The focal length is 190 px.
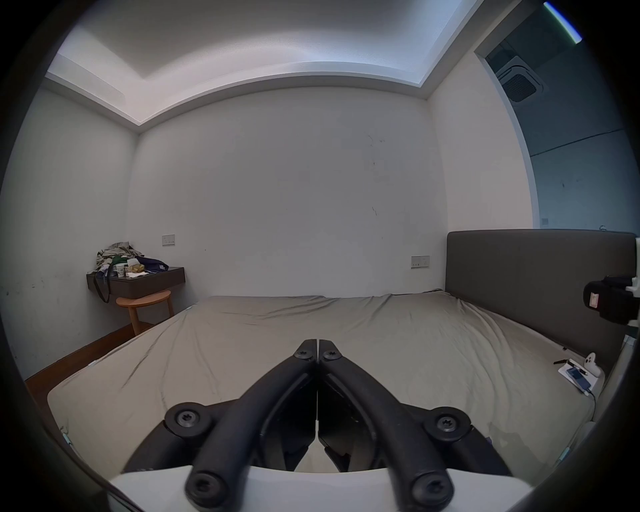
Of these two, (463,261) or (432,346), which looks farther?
(463,261)

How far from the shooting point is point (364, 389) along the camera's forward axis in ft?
0.197

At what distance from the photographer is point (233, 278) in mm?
1410

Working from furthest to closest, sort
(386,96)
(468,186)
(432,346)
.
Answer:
1. (386,96)
2. (468,186)
3. (432,346)

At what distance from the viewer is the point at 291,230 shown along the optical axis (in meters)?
1.384

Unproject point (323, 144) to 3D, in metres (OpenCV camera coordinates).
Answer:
(0.027, -0.887, 1.329)

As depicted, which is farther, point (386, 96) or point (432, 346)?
point (386, 96)

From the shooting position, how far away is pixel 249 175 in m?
1.344

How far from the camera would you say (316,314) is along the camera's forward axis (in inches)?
42.95

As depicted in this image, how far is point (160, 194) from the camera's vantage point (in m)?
1.335

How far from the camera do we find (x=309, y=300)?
4.367 ft

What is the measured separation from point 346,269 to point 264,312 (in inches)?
26.12

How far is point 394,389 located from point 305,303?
887mm

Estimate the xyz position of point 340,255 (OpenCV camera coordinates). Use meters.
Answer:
(0.151, -0.011, 1.402)

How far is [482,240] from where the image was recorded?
93.2 cm

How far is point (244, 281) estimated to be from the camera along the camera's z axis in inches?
55.60

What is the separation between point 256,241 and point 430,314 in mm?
1295

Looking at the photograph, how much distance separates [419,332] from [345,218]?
3.040 ft

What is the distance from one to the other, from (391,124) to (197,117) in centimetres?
184.5

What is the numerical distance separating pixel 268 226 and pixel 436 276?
1.432 metres

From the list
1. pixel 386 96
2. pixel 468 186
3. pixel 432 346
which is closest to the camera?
pixel 432 346

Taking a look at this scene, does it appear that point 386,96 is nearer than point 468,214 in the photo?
No

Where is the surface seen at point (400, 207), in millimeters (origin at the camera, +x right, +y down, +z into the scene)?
(628, -390, 1368)
